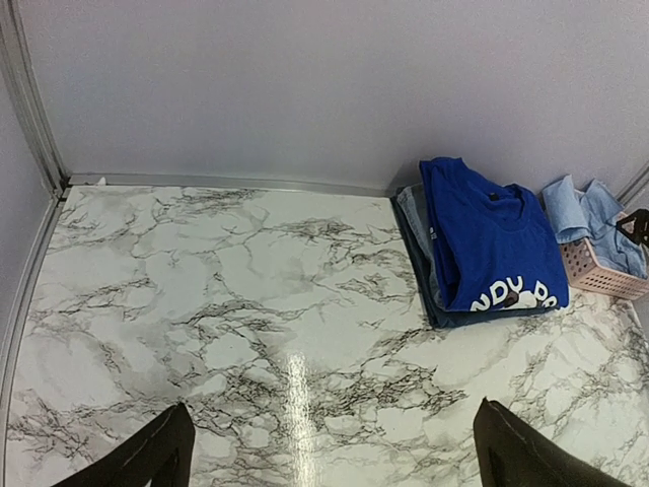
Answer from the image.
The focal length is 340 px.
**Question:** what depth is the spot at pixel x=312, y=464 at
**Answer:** approx. 30.1 cm

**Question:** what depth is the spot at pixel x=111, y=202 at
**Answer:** approx. 41.9 cm

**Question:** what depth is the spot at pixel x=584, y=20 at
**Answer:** approx. 30.9 cm

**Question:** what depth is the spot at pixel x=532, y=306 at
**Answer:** approx. 41.6 cm

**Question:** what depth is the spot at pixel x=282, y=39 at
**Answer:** approx. 34.1 cm

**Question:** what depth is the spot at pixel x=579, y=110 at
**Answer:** approx. 44.0 cm

